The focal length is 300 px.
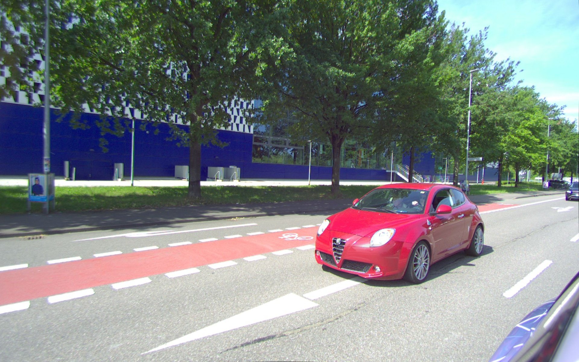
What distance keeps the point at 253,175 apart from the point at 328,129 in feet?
49.9

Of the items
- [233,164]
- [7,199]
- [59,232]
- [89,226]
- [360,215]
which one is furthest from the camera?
[233,164]

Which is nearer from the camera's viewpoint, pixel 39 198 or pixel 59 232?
pixel 59 232

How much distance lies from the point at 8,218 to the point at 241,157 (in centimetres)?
2321

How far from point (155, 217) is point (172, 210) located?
1.59 metres

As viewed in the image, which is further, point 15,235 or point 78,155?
point 78,155

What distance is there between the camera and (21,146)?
2057cm

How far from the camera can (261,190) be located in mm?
20926

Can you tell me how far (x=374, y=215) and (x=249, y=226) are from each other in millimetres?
5133

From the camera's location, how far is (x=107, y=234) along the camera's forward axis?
7.62 m

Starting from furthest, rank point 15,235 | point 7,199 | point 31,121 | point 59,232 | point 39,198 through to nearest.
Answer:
point 31,121, point 7,199, point 39,198, point 59,232, point 15,235

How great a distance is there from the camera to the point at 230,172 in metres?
29.2

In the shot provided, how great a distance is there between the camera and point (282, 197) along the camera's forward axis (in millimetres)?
17475

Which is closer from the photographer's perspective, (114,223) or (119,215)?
(114,223)

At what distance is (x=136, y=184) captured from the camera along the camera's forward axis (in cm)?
1953

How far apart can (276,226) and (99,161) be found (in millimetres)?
20463

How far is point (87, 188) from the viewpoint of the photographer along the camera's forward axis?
51.8 ft

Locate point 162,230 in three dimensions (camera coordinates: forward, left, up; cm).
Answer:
(823, 339, -140)

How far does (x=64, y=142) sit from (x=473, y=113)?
35257 mm

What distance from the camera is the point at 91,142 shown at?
23.1m

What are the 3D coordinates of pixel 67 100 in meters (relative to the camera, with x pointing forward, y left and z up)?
(12.18, 8.88, 3.03)

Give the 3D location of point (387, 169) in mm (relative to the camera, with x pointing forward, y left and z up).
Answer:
(48981, -16641, 1174)

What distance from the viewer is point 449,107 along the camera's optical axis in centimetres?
2420
